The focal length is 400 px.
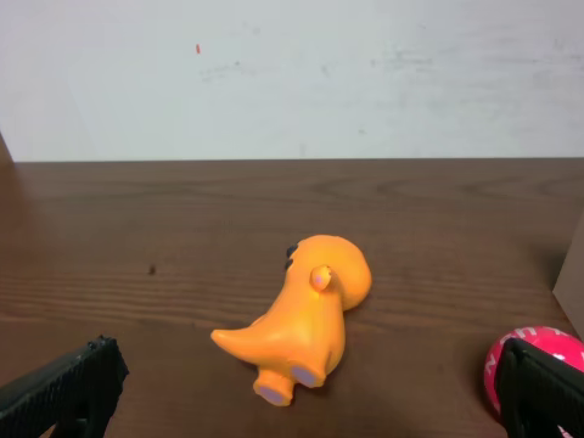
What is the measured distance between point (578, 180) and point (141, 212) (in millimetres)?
578

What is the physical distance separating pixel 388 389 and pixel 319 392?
0.048m

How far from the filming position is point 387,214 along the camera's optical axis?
1.532 ft

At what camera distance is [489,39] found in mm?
494

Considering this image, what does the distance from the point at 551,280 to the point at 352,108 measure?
337mm

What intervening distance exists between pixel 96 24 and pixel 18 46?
13.2 centimetres

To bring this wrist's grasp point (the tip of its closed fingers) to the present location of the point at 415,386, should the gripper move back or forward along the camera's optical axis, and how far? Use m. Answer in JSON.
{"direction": "forward", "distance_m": 0.177}

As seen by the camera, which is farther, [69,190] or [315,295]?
[69,190]

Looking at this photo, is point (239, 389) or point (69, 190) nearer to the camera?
point (239, 389)

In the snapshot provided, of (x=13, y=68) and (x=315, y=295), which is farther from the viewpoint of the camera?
(x=13, y=68)

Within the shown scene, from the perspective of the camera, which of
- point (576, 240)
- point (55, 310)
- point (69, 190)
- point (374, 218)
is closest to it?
point (576, 240)

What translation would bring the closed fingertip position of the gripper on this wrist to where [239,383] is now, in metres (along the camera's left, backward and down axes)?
(0.039, -0.187, 0.084)

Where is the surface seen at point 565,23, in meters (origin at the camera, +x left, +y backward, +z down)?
(-0.337, -0.474, -0.241)

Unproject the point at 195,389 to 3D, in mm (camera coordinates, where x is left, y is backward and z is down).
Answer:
(68, -279, 121)

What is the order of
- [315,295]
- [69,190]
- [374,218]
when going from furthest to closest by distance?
[69,190]
[374,218]
[315,295]

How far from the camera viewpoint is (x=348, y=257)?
314 mm

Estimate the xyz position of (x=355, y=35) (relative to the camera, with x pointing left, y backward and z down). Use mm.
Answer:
(-84, -512, -239)

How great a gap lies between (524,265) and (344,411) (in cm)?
23.8

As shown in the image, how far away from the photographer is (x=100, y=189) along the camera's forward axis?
1.873ft

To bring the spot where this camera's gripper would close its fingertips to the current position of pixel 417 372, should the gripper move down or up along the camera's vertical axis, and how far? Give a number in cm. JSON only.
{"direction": "down", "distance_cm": 7.7}

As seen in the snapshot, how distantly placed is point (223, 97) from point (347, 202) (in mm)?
246

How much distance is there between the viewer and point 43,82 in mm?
604

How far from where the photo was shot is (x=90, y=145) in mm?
652

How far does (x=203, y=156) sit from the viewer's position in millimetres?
636

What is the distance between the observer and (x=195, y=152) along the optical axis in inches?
25.02

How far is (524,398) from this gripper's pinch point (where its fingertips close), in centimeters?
4.9

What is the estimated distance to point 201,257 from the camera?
16.32 inches
